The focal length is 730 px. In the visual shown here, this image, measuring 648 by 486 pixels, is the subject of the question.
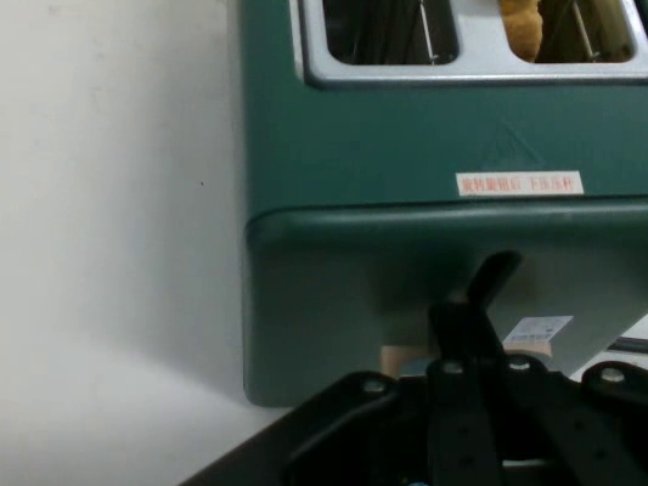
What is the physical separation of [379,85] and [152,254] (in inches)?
7.08

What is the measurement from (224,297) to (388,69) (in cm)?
16.7

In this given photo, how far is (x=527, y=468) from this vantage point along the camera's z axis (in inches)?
4.60

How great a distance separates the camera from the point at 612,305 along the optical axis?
0.719 feet

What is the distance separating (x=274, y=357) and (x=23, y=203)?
0.167 meters

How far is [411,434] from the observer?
14.1 cm

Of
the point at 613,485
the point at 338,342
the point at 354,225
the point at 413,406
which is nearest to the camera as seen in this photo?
the point at 613,485

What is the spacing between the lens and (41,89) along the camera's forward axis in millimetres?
370

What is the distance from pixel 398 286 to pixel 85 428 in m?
0.167

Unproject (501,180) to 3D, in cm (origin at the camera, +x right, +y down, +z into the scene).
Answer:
(4.2, -1.5, 17.4)

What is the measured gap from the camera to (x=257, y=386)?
27.1 centimetres

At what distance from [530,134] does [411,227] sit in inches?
1.57

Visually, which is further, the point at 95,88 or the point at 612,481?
the point at 95,88

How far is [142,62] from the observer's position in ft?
1.255

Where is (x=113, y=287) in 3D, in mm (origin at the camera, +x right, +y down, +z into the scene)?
(-92, 19, 325)

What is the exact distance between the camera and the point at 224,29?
0.397 metres

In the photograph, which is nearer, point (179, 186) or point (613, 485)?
point (613, 485)

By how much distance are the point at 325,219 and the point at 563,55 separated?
0.112 meters

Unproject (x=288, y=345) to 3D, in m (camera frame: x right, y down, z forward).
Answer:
(-0.011, 0.032, 0.228)

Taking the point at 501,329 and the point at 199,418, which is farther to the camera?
the point at 199,418

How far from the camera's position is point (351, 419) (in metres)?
0.132

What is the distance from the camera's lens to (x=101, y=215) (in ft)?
1.117

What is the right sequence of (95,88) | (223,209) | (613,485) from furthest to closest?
(95,88), (223,209), (613,485)
